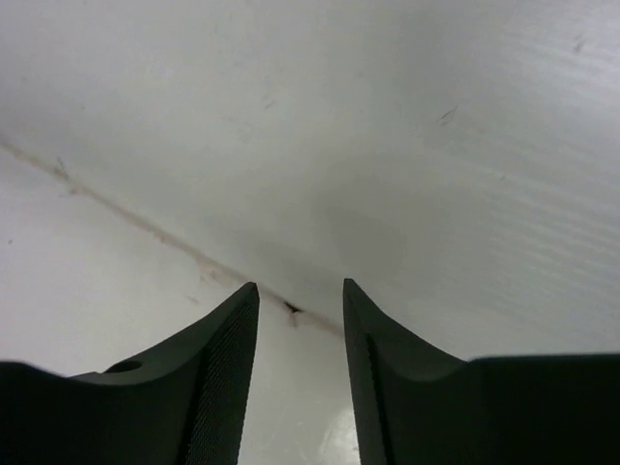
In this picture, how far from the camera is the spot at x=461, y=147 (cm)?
16.4 cm
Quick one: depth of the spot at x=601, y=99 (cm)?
14.0 cm
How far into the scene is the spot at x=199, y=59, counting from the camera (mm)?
208 mm
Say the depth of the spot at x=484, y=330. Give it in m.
0.176 m
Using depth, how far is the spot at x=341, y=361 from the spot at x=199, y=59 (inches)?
6.8 in
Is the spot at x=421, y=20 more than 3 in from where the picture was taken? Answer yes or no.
yes
